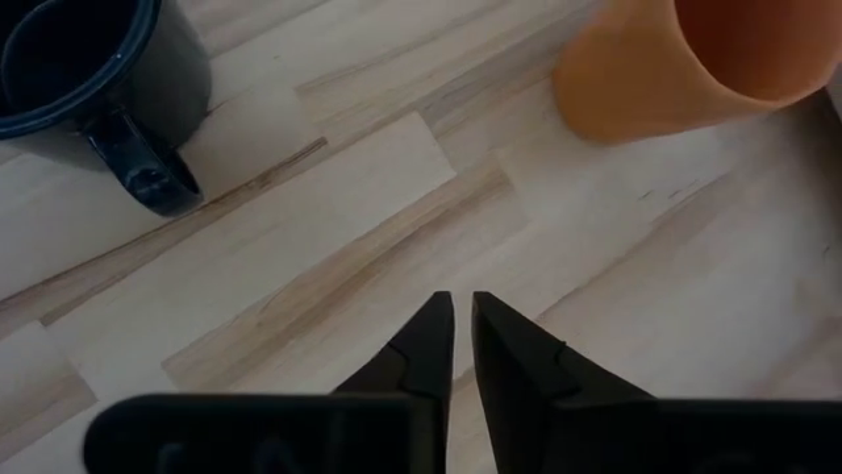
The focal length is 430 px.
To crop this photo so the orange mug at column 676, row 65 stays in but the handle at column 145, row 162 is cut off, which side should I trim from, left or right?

Left

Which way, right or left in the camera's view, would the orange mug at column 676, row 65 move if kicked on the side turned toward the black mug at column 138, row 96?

Right

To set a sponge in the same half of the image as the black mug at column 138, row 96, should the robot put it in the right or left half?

Left

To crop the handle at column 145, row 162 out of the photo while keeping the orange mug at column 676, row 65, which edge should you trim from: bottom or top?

Bottom

